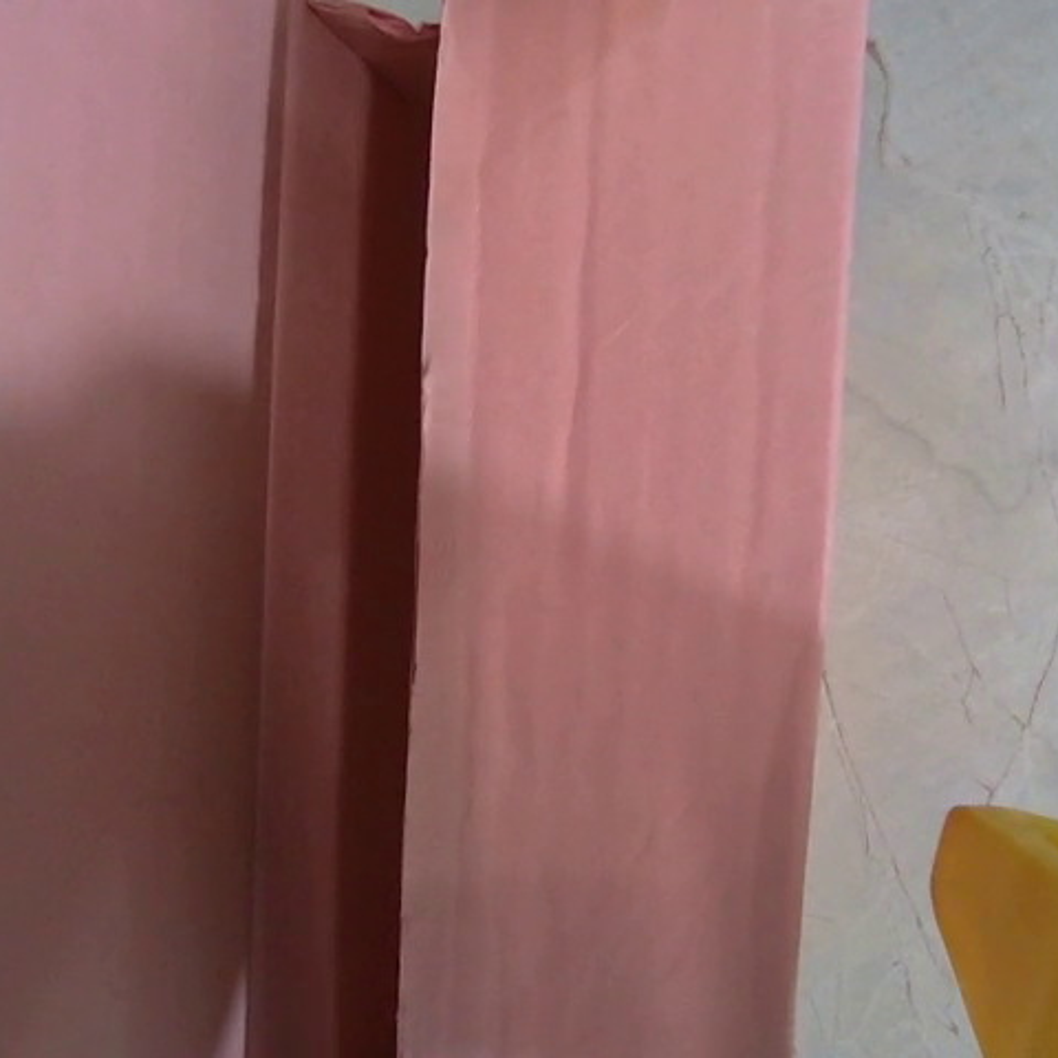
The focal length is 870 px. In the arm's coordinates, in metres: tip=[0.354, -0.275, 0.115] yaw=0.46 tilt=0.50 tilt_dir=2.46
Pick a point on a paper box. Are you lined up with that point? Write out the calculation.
Paper box: pixel (499, 660)
Spot straight below the gripper: (550, 859)
Gap right in the picture ≈ -0.002 m
Gap up in the picture ≈ 0.023 m
Picture right, in the arm's axes = (cos(yaw), sin(yaw)) = (cos(0.46), sin(0.46)) = (0.896, 0.444)
Picture up, in the arm's axes = (-sin(yaw), cos(yaw)) = (-0.444, 0.896)
Move = gap right × picture right + gap up × picture up = -0.002 × (0.896, 0.444) + 0.023 × (-0.444, 0.896) = (-0.012, 0.020) m
Goal = tip + move = (0.354, -0.275) + (-0.012, 0.020) = (0.342, -0.255) m
Length of the move = √((-0.012)² + 0.020²) = 0.023 m
Lined up (within 0.02 m)? 0.023 ≥ 0.02, so no
